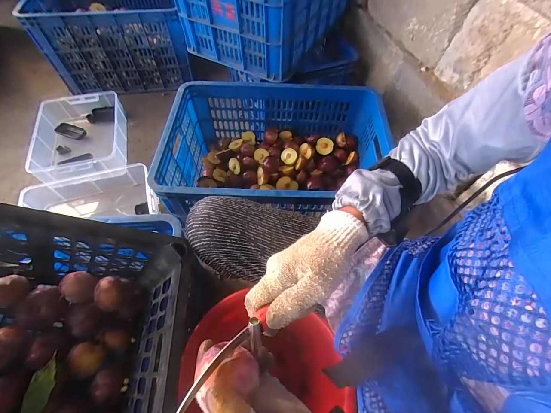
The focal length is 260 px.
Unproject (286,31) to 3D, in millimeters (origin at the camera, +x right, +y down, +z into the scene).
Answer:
(28, -431, 640)

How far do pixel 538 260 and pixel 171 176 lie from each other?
24.90 inches

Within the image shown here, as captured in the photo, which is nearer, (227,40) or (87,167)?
(227,40)

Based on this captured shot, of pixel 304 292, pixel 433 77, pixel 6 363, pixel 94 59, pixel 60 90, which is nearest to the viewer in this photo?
pixel 304 292

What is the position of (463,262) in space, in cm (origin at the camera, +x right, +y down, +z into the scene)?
(15.1, 4.5, 21.0)

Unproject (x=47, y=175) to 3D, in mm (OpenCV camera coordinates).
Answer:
(-722, -98, 823)

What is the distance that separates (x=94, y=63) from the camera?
40.75 inches

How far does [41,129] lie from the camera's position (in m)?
0.929

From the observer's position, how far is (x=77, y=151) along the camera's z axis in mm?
968

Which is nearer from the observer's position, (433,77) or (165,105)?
(433,77)

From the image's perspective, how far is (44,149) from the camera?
92.6 centimetres

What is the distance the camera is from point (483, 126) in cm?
24.3

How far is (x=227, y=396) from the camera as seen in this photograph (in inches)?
7.09

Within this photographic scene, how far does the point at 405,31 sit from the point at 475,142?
65.2cm

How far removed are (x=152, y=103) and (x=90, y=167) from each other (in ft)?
1.456

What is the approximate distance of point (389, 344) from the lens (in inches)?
11.65

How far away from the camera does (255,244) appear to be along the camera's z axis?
0.361m

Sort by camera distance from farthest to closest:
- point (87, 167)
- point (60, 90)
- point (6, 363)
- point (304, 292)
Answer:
point (60, 90)
point (87, 167)
point (6, 363)
point (304, 292)

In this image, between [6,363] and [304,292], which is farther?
[6,363]

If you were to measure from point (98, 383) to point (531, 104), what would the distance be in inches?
25.32

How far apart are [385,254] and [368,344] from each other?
5.08 inches

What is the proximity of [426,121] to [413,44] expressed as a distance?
558 millimetres

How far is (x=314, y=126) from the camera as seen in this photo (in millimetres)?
821
